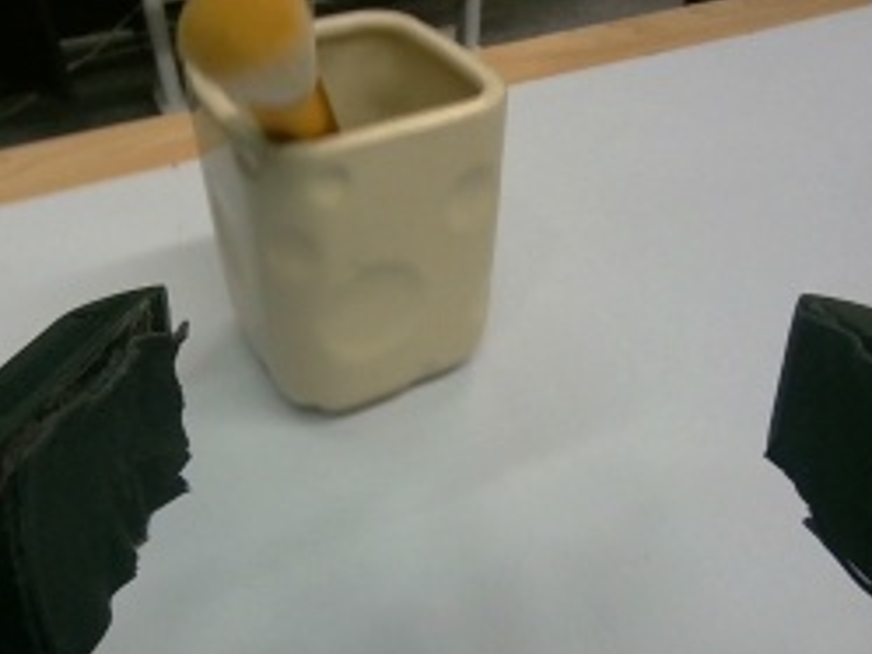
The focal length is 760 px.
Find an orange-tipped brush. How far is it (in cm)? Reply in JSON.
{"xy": [257, 36], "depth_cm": 15.5}
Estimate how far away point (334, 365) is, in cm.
24.1
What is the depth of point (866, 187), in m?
0.373
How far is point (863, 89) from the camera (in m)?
0.454
